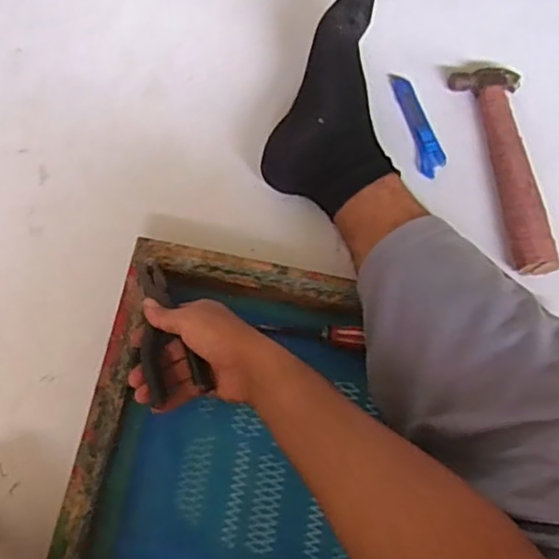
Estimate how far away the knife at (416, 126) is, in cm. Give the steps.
Edges: (400, 76), (433, 179)
Actual span across the line of sight ≈ 12.8 cm
Apparent span = √((433 - 400)² + (179 - 76)²) = 108 px
Focal length ≈ 590 px
Distance = focal length · actual span / apparent span = 590 · 12.8 / 108 = 69.9 cm
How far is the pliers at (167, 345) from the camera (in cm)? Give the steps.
Edges: (142, 263), (194, 398)
Actual span across the line of sight ≈ 13.7 cm
Apparent span = √((194 - 142)² + (398 - 263)²) = 145 px
Distance = focal length · actual span / apparent span = 590 · 13.7 / 145 = 55.7 cm
